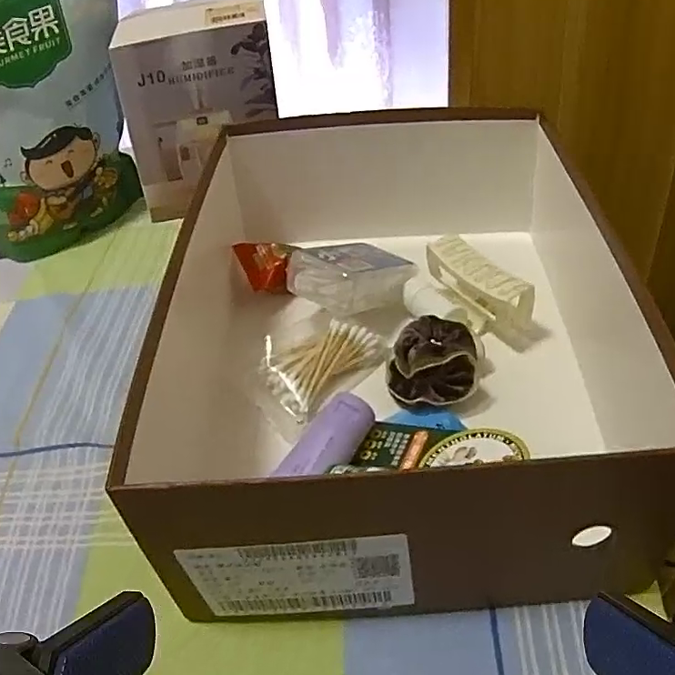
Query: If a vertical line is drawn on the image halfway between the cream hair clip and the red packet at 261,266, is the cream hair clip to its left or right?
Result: right
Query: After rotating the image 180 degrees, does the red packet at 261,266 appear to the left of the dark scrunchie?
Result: no
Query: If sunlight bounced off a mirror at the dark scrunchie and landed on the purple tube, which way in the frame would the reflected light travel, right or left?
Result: left
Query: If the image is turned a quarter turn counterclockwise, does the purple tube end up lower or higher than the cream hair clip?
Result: lower
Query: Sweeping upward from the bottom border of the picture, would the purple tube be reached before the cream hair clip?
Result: yes
